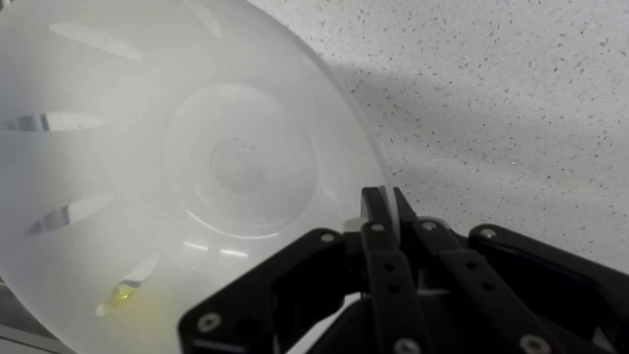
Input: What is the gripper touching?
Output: It is gripping the rim of a translucent white bowl.
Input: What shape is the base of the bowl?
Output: The base of the bowl is round.
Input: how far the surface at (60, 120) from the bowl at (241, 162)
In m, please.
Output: 0.102 meters
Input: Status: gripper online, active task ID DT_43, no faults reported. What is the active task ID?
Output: The active task ID is DT_43.
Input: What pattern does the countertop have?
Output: The countertop is speckled with small dark flecks.
